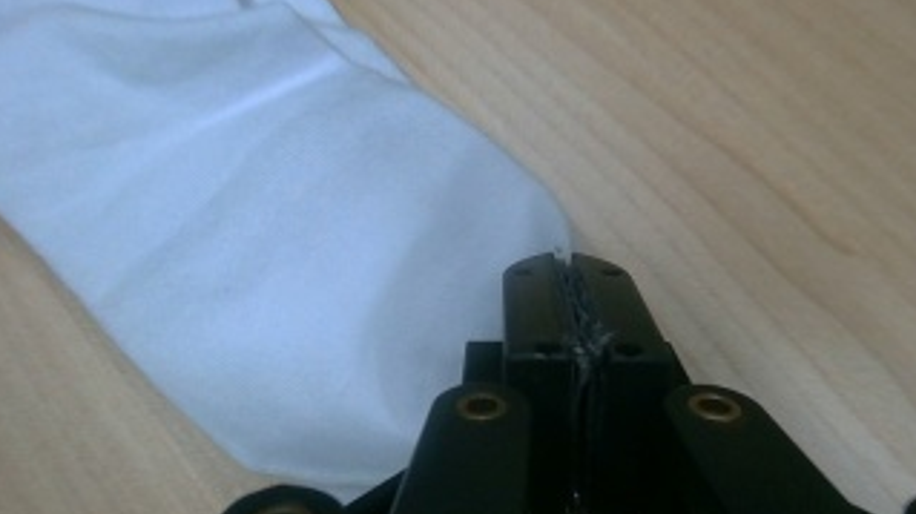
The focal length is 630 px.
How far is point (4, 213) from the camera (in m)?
0.150
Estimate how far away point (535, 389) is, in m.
0.079
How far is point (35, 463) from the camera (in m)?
0.136
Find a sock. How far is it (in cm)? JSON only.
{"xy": [248, 225], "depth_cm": 14.3}
